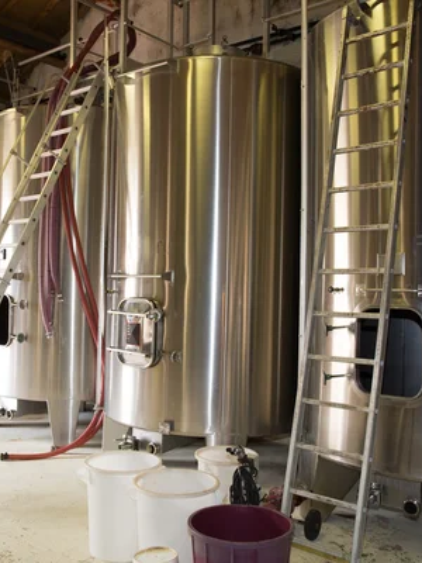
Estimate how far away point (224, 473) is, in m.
3.072
